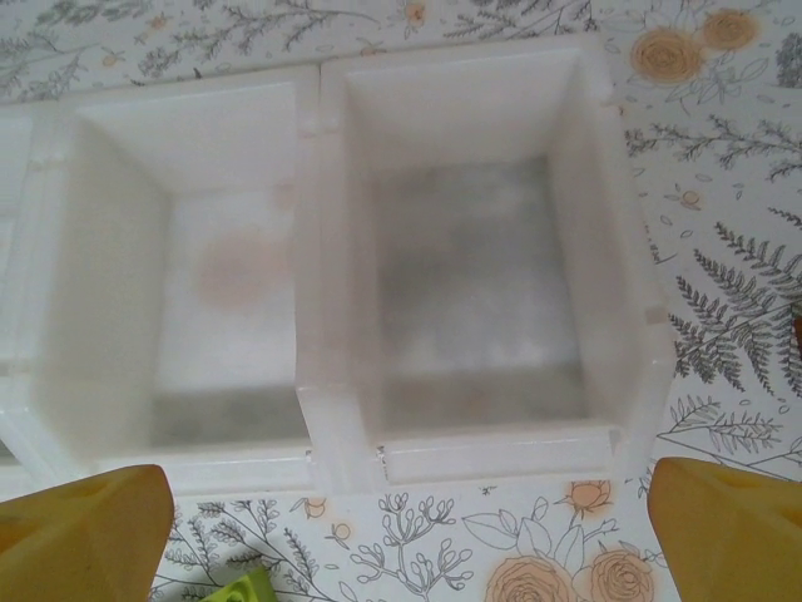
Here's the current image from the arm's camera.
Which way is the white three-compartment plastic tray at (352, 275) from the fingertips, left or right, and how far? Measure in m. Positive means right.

-0.020

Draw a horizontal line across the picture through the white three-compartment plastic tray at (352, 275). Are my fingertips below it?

yes

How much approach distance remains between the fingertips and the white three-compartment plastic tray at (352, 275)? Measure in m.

0.104

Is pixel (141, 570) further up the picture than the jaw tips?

no

